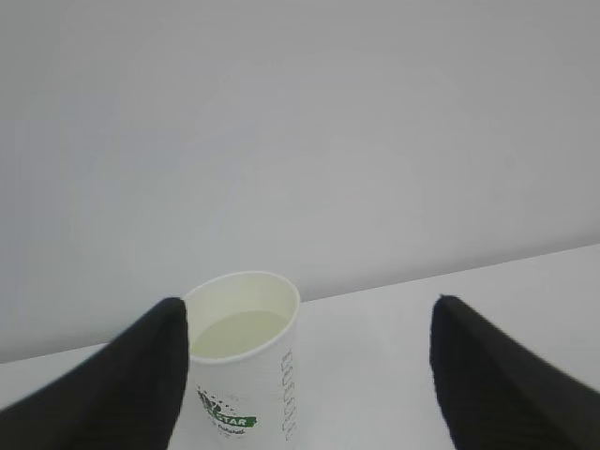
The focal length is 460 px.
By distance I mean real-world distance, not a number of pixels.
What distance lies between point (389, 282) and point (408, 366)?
0.138 meters

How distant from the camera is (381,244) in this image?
19.42 inches

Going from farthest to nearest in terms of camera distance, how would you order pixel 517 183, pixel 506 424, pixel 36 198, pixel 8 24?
pixel 517 183 → pixel 36 198 → pixel 8 24 → pixel 506 424

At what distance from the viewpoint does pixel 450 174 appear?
0.467m

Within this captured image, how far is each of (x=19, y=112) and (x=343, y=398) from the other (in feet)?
1.117

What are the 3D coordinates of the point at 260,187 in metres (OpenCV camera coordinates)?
(-0.038, -0.021, 0.434)

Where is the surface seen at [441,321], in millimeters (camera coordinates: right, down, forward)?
(33, 26, 108)

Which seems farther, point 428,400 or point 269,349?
point 428,400

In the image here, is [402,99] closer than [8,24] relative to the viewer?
No

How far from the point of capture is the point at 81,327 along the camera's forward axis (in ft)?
1.557

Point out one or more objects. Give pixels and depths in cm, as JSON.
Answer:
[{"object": "cup", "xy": [246, 375], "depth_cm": 26.6}]

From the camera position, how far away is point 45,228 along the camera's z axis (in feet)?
1.366

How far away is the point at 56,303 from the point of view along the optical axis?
45.6 centimetres

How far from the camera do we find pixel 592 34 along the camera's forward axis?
16.42 inches

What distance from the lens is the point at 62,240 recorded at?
1.394 ft

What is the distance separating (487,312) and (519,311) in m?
0.029

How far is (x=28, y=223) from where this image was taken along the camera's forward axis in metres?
0.411

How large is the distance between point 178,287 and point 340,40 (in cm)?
28.4
